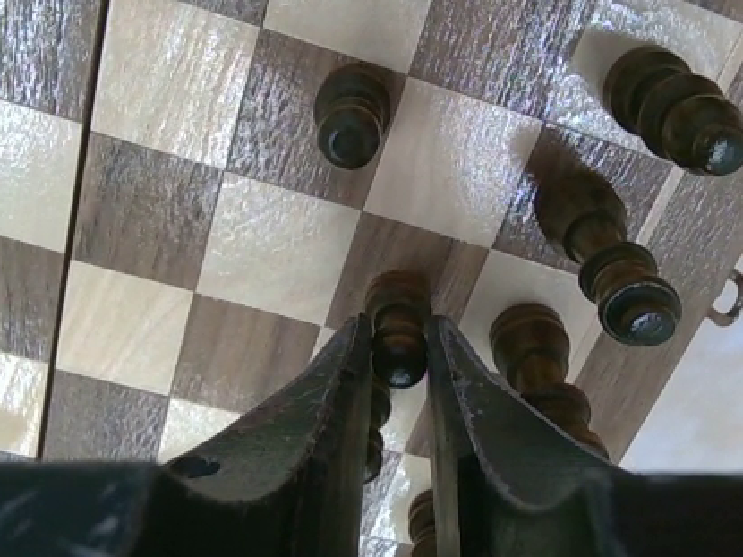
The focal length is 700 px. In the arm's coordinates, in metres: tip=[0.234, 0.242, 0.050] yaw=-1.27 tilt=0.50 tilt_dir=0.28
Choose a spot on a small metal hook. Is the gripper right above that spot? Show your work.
Small metal hook: at (725, 301)
Spot straight below the gripper: (399, 333)
Offset right in the image ~ 0.082 m
Offset up in the image ~ -0.006 m, ignoring height (the point only appears above the landing spot because of the viewpoint)
Image right, in the arm's axes = (cos(yaw), sin(yaw)) = (cos(-1.27), sin(-1.27)) = (0.296, -0.955)
Image up, in the arm's axes = (-sin(yaw), cos(yaw)) = (0.955, 0.296)
Move = offset right * image right + offset up * image up = 0.082 * (0.296, -0.955) + (-0.006) * (0.955, 0.296) = (0.019, -0.080) m
Goal = tip + move = (0.234, 0.242) + (0.019, -0.080) = (0.253, 0.162) m
Distance to move = sqrt(0.019**2 + (-0.080)**2) = 0.082 m
Lined up (within 0.02 m)? 0.082 >= 0.02, so no
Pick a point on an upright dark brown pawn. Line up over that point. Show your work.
Upright dark brown pawn: at (401, 323)
Spot straight below the gripper: (399, 333)
Offset right in the image ~ 0.000 m
Offset up in the image ~ 0.003 m
Image right, in the arm's axes = (cos(yaw), sin(yaw)) = (cos(-1.27), sin(-1.27)) = (0.296, -0.955)
Image up, in the arm's axes = (-sin(yaw), cos(yaw)) = (0.955, 0.296)
Move = offset right * image right + offset up * image up = 0.000 * (0.296, -0.955) + 0.003 * (0.955, 0.296) = (0.003, 0.001) m
Goal = tip + move = (0.234, 0.242) + (0.003, 0.001) = (0.237, 0.243) m
Distance to move = sqrt(0.003**2 + 0.001**2) = 0.003 m
Already lined up (within 0.02 m)? 0.003 < 0.02, so yes
